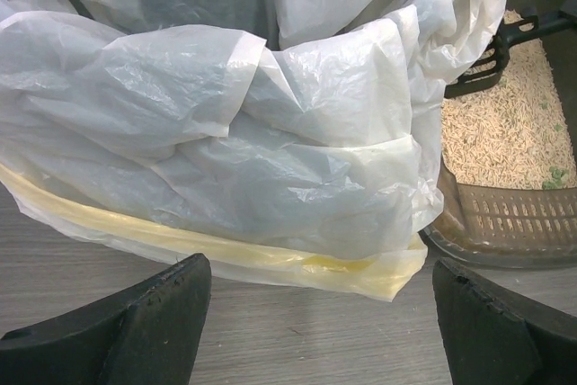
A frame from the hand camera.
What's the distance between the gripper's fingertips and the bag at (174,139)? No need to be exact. The gap is 3in.
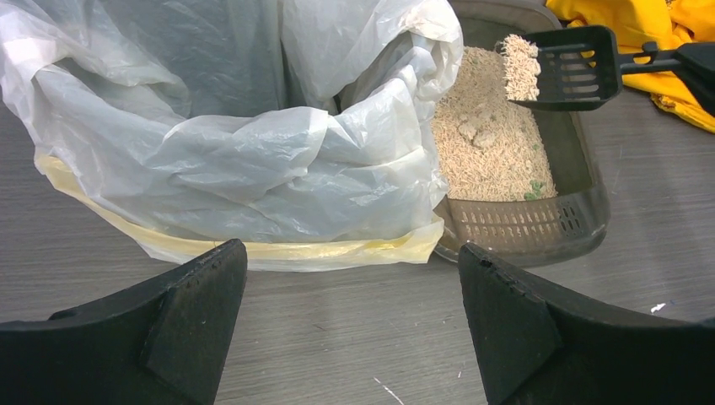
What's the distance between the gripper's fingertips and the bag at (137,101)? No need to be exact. The gap is 6in.
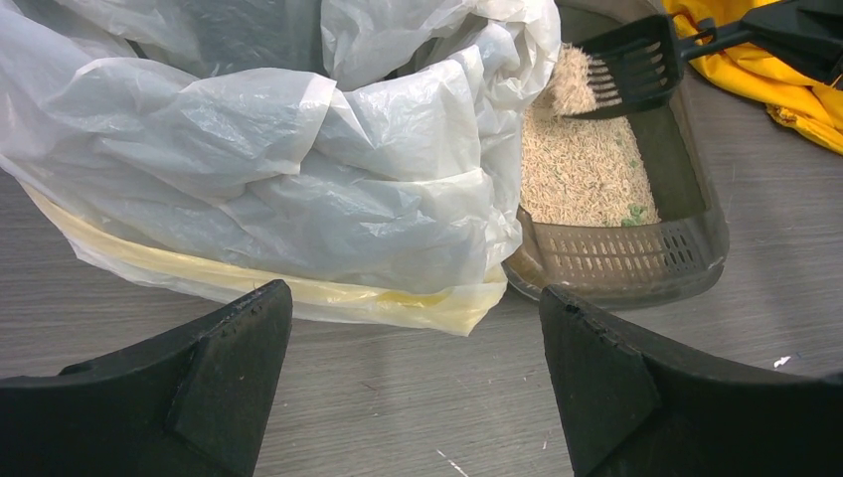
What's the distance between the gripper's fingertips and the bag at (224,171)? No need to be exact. The gap is 3in.
